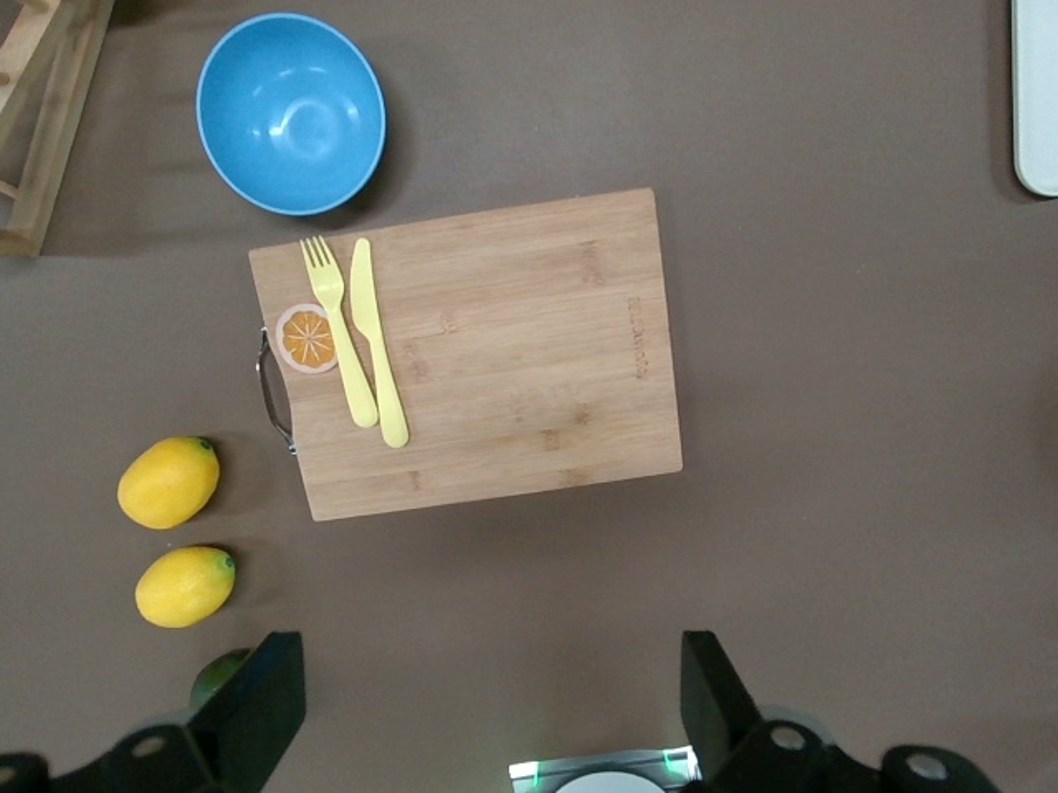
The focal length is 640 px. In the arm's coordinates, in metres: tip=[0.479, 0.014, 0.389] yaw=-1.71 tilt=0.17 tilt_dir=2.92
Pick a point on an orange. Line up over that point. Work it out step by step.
Orange: at (303, 329)
Spot straight below the gripper: (528, 362)
Error right in the image ≈ -0.183 m
Error up in the image ≈ 0.031 m
Image right, in the arm's axes = (cos(yaw), sin(yaw)) = (cos(-1.71), sin(-1.71)) = (-0.139, -0.990)
Image up, in the arm's axes = (-sin(yaw), cos(yaw)) = (0.990, -0.139)
Move = error right × image right + error up × image up = -0.183 × (-0.139, -0.990) + 0.031 × (0.990, -0.139) = (0.056, 0.177) m
Goal = tip + move = (0.479, 0.014) + (0.056, 0.177) = (0.535, 0.191) m
Distance to move = √(0.056² + 0.177²) = 0.186 m
Lined up to begin with (within 0.02 m)? 0.186 ≥ 0.02, so no
